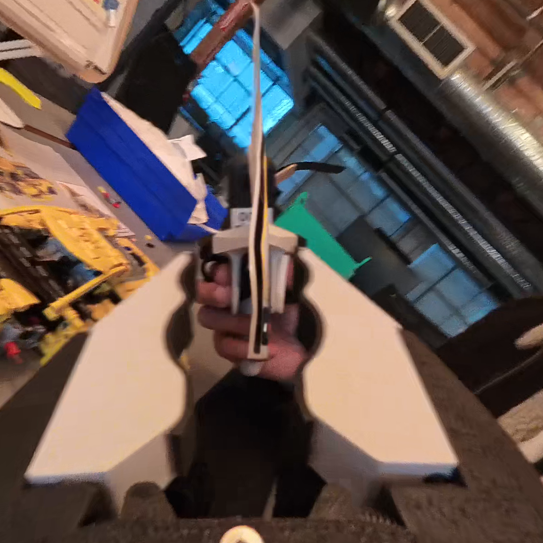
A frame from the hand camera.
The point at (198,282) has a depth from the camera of 30 centimeters.
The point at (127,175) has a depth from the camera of 66 centimeters.
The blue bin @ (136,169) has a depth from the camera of 65 centimeters.
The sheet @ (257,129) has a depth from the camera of 17 centimeters.
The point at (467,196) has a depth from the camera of 520 centimeters.
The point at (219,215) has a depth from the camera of 85 centimeters.
